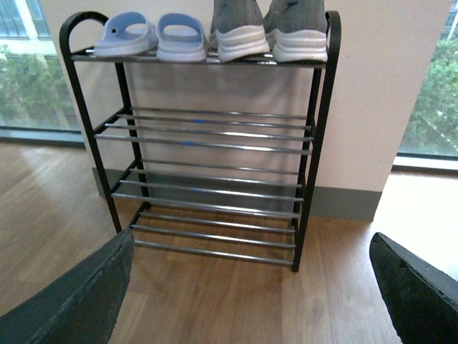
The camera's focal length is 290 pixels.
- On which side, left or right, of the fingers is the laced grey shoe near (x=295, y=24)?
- The answer is right.
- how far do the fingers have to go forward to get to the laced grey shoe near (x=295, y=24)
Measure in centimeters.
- Still 40.3 centimeters.
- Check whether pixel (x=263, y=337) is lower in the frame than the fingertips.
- Yes.
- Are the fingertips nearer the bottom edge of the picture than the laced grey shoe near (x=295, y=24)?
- Yes.
